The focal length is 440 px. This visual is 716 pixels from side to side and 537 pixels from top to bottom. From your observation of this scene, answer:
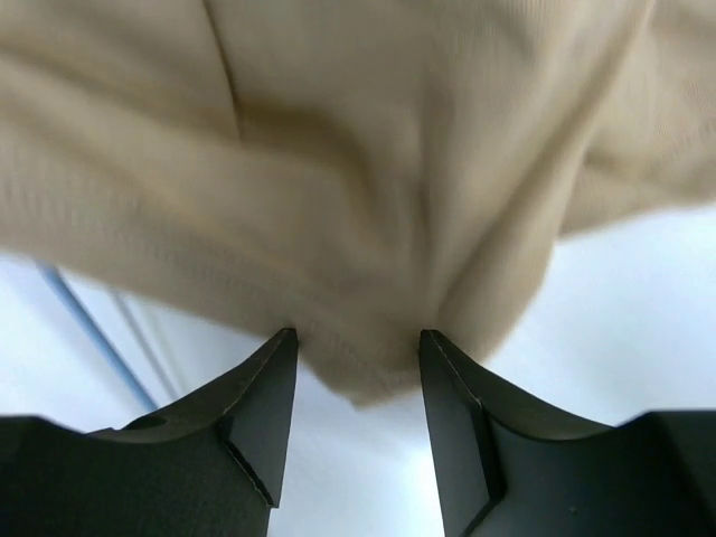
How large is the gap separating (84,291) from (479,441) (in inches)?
5.97

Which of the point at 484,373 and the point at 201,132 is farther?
the point at 201,132

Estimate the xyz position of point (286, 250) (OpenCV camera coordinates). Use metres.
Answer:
(-0.025, -0.008, 0.140)

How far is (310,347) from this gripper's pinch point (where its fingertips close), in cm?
1.7

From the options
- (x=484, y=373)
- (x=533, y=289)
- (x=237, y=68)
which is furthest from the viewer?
(x=533, y=289)

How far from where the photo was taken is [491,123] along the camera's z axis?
118 millimetres

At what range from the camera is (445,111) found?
0.119 m

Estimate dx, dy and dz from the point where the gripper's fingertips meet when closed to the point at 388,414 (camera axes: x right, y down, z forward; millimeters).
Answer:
(11, 31, 17)

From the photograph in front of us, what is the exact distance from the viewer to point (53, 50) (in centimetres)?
11.6

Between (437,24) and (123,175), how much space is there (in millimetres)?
96

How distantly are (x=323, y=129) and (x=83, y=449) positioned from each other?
0.108 meters

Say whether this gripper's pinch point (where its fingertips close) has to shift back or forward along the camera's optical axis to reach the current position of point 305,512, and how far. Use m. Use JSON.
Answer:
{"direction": "forward", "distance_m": 0.031}

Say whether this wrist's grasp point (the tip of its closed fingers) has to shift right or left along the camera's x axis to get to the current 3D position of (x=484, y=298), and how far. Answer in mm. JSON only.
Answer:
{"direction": "right", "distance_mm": 40}

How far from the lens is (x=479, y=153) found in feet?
0.398

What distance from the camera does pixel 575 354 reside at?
15.6 centimetres

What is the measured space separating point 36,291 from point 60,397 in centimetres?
4.4

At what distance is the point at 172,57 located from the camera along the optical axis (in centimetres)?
11.8

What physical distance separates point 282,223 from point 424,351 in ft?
0.195

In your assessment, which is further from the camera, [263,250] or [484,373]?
[263,250]

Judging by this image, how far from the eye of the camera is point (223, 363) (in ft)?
0.539

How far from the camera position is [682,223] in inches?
5.65

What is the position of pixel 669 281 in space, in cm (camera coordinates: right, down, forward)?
(10.3, 0.2, 14.8)

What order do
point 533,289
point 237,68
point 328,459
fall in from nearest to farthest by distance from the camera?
point 237,68, point 533,289, point 328,459

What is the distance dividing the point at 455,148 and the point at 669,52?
7.0 centimetres

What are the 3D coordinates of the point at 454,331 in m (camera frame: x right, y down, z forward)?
(0.029, 0.019, 0.144)

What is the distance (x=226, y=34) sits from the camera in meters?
0.116

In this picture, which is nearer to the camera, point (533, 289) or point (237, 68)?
point (237, 68)
